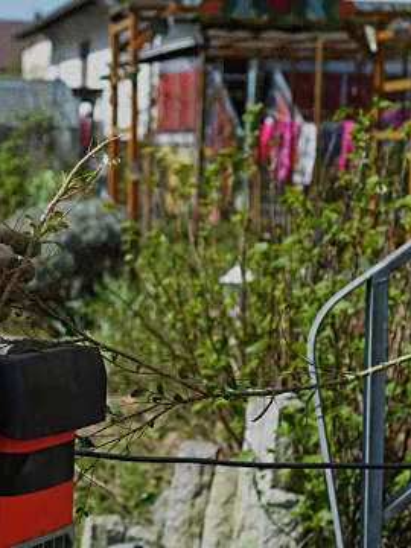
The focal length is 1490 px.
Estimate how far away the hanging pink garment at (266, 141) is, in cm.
550.4
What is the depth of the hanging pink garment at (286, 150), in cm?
591.8
